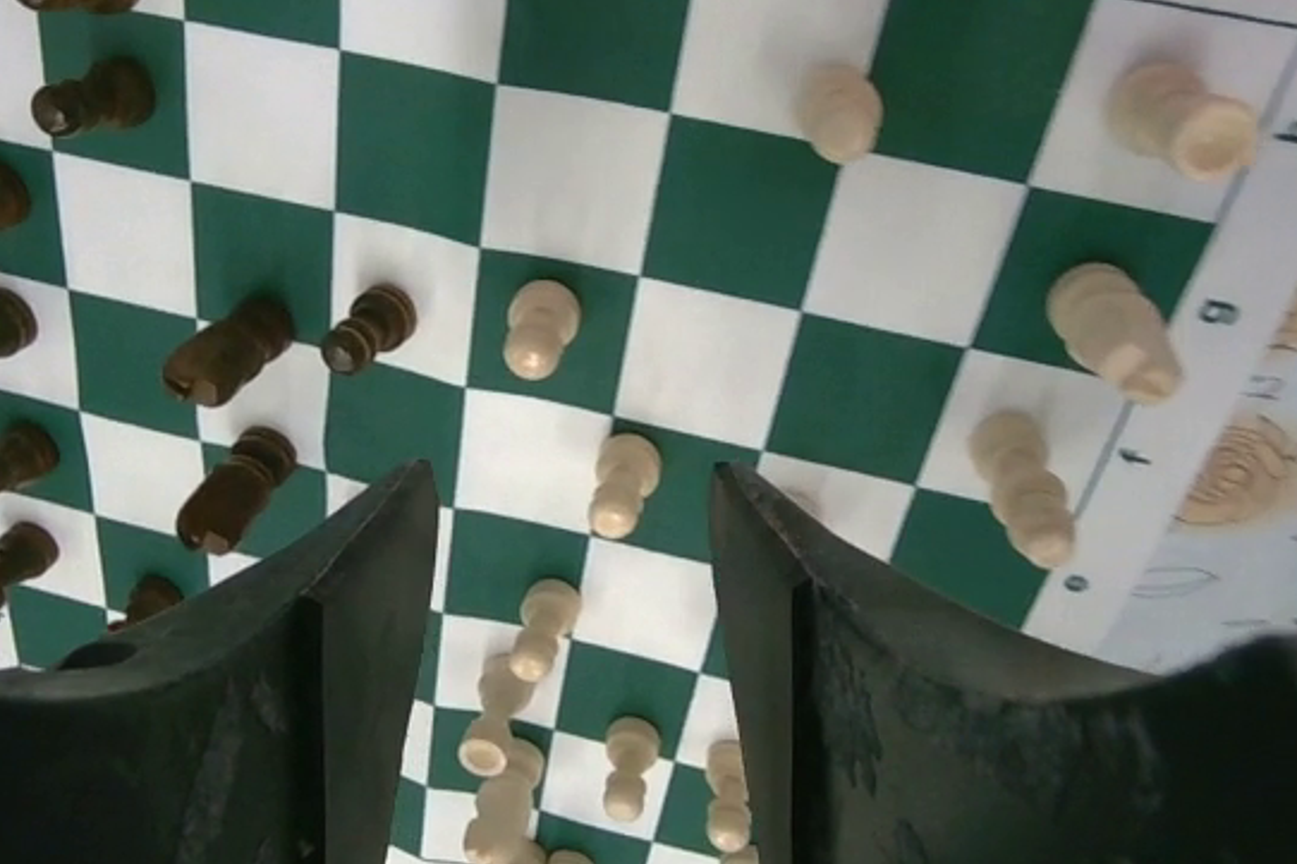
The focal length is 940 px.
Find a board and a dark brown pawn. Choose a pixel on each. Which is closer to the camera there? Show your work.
Board: at (475, 39), depth ~ 19.7 cm
Dark brown pawn: at (22, 453), depth ~ 26.3 cm
Compare the depths: 19.7 < 26.3
Closer: board
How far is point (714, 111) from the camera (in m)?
0.195
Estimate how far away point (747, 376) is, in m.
0.220
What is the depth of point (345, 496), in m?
0.259
